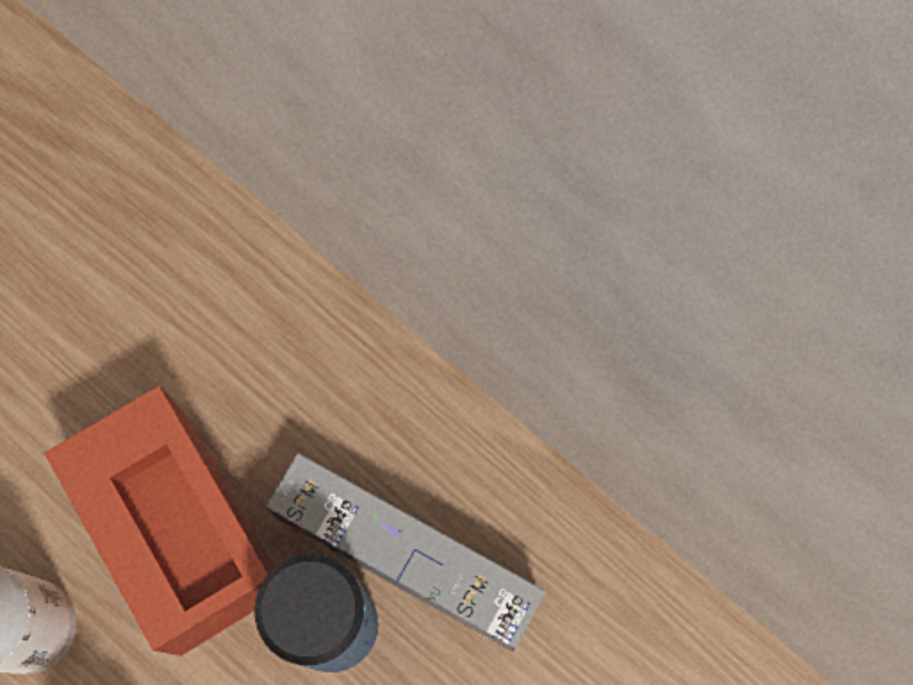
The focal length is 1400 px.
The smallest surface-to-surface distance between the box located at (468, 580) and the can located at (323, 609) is 0.01 meters.
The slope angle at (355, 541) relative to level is 1°.
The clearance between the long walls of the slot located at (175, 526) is 0.03 meters.
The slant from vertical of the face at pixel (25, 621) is 1°.
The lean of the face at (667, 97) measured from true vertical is 0°.
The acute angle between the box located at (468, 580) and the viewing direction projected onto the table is 61°.
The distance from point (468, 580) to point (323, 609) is 0.11 meters.
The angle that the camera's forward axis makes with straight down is 15°.
